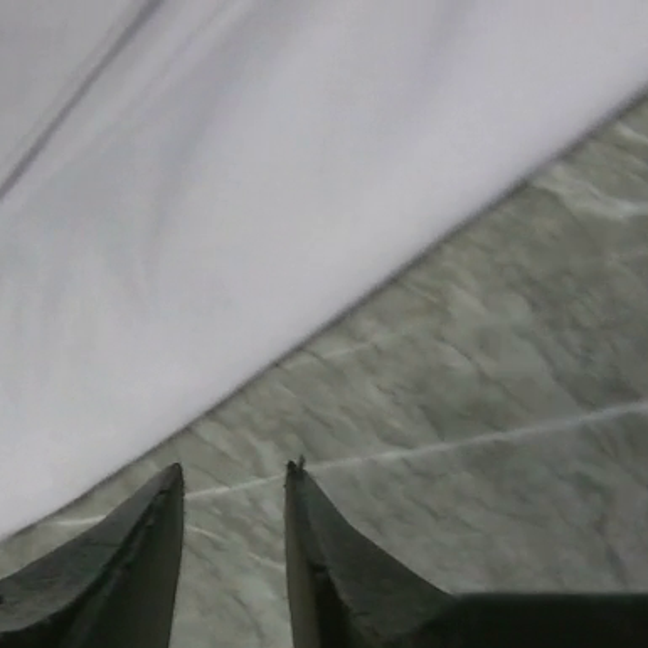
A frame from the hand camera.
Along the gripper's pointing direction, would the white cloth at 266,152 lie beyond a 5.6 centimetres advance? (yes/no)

Yes.

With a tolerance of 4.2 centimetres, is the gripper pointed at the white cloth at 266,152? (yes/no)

Yes.

